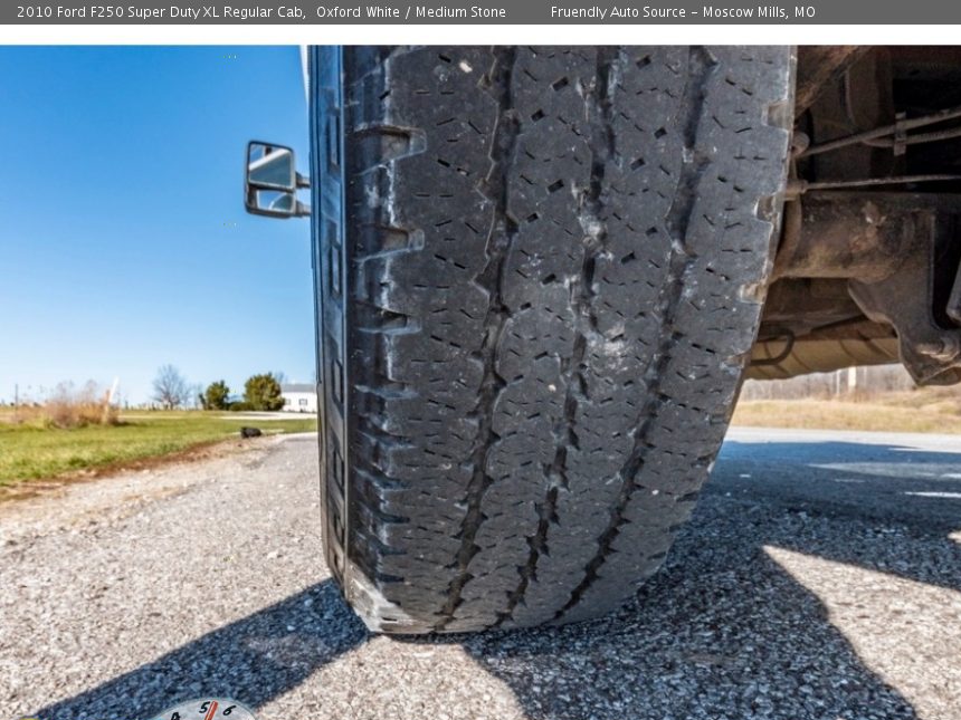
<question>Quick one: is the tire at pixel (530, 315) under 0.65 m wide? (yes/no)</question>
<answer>yes</answer>
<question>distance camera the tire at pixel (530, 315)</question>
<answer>0.41 m</answer>
